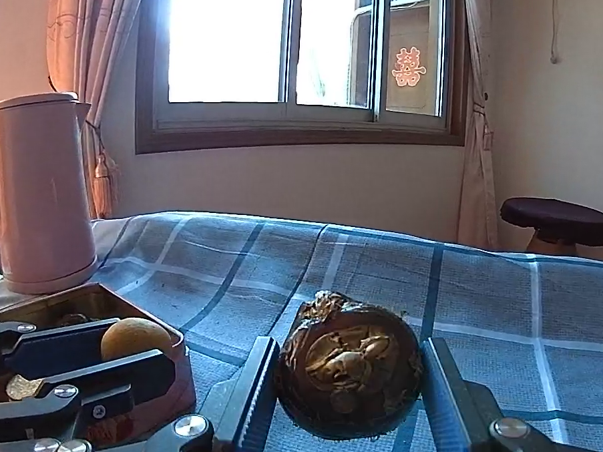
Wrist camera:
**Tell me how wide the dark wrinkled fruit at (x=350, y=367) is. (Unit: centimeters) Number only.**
4.0

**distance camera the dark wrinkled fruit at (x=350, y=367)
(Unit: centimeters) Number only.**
10.1

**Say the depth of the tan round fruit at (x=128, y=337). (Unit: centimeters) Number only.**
13.9

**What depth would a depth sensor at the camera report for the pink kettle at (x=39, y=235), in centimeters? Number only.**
37.8

